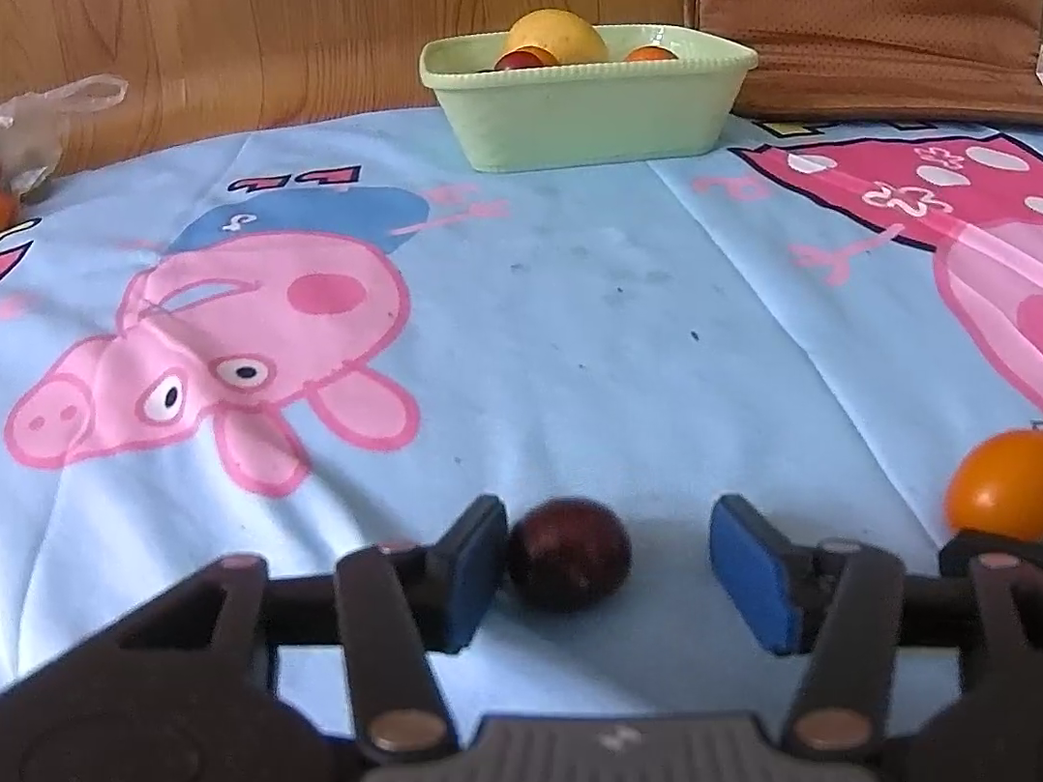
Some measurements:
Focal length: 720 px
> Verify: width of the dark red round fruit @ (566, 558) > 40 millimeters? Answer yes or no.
No.
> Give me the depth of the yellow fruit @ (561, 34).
I'd estimate 396 millimeters.
